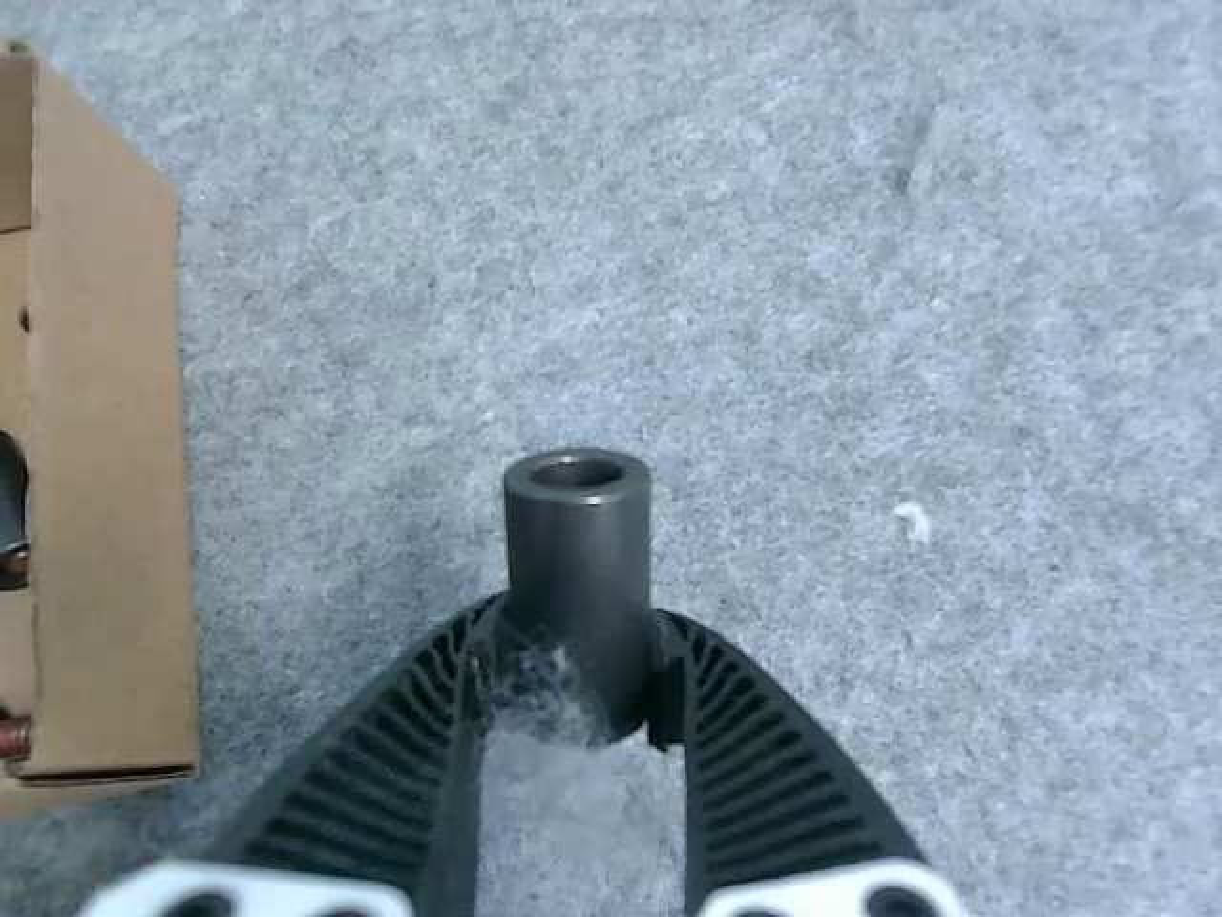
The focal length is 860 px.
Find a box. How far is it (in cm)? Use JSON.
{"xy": [100, 629], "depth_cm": 16.0}
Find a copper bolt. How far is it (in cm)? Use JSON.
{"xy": [10, 740], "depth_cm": 17.4}
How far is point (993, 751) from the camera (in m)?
0.164
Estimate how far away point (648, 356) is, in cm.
19.7
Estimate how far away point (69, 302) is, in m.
0.169
